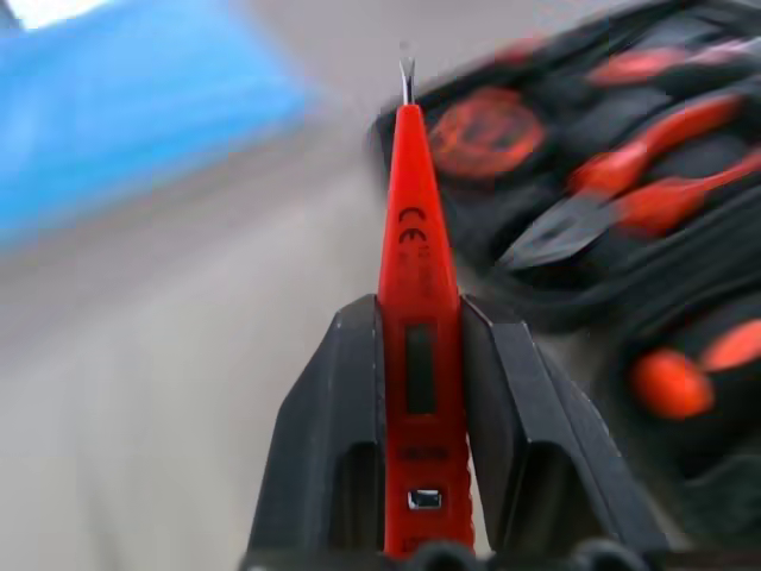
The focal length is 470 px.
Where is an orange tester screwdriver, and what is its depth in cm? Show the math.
Pixel: (417, 309)
Endpoints: (381, 317), (460, 314)
Apparent size = √((460 - 381)² + (317 - 314)²) = 79 px
True size ≈ 1.5 cm
Distance = focal length · true size / apparent size = 470 · 1.5 / 79 = 8.9 cm
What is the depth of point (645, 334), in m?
0.139
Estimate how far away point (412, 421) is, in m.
0.084
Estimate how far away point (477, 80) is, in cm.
20.9
